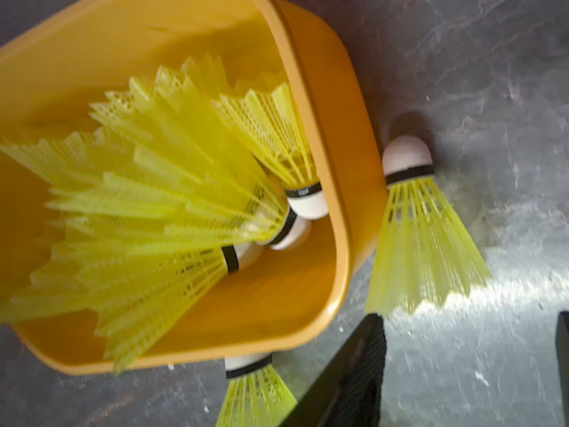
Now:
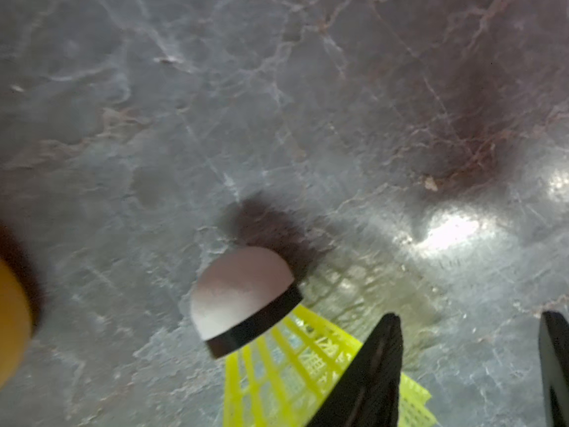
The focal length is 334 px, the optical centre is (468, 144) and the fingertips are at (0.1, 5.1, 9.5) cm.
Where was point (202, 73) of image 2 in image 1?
[525, 106]
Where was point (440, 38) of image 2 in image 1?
out of view
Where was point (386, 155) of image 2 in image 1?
out of view
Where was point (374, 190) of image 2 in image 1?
out of view
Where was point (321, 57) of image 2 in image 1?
out of view
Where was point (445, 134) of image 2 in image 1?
out of view
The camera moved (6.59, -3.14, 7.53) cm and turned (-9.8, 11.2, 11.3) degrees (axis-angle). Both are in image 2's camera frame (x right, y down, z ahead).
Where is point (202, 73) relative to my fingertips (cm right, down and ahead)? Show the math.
Match in image 1: (525, 106)
Lens distortion: small
Corrected for the turn = (525, 106) rotated by (9.8, -11.2, -11.3) degrees = (446, 43)
Parallax in x = 446 - 202 = 244 px
Pixels from centre = 446 - 468 = -22 px
Depth = (focal length * move right - pixels from centre * move ahead) / parallax = (334 * 6.59 - (-22) * 7.53) / 244 = (2201.06 - (-165.66)) / 244 = 2366.72 / 244 = 9.7 cm
Right of the camera: about -7.8 cm
Down from the camera: about -1.9 cm
Offset = (right, down, depth) - fingertips = (-7.8, -1.9, 9.7) - (0.1, 5.1, 9.5) = (-7.9, -7.0, 0.2) cm
Between the fingers? no
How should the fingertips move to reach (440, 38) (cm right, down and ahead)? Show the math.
Match in image 1: out of view, so can't triangulate
Depth by eye: about 9.4 cm
Right of the camera: about -0.8 cm
Down from the camera: about -2.8 cm
Offset = (right, down, depth) - fingertips = (-0.8, -2.8, 9.4) - (0.1, 5.1, 9.5) = (-0.9, -7.9, -0.1) cm
Between the fingers? no
